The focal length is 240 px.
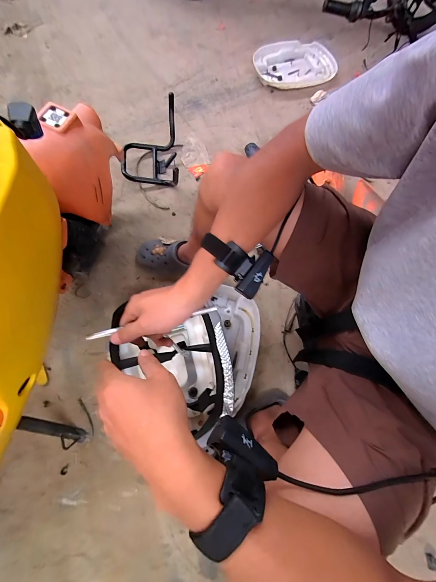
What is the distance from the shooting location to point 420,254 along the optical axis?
221 mm

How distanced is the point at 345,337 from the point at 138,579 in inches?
27.86

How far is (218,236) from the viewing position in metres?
0.303

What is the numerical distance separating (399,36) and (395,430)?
5.191ft

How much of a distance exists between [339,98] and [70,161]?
1.567 feet

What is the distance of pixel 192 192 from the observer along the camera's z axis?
906mm

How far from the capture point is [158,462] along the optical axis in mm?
189

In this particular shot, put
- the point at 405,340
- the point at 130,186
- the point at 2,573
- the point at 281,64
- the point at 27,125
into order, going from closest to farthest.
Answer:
the point at 405,340 < the point at 27,125 < the point at 2,573 < the point at 130,186 < the point at 281,64

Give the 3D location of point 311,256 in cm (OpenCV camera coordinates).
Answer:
(15.1, -5.6, 38.5)

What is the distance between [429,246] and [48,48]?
1.900m

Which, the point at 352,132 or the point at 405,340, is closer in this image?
the point at 352,132

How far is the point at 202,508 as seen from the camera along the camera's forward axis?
0.603 ft

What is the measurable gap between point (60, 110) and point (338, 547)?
2.433 ft

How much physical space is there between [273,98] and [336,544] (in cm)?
137.4

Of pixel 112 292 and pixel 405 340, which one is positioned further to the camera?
pixel 112 292

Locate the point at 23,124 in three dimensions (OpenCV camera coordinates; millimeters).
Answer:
(-240, -206, 301)

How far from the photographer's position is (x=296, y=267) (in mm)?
415

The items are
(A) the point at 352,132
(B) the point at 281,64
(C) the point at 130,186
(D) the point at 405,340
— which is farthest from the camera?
(B) the point at 281,64

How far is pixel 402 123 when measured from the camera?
197 mm

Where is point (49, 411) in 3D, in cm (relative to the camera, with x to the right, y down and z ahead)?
(-45.4, 32.5, 67.9)

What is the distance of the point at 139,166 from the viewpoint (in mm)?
948

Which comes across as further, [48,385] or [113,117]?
[113,117]

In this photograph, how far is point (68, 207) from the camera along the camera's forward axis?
501 millimetres
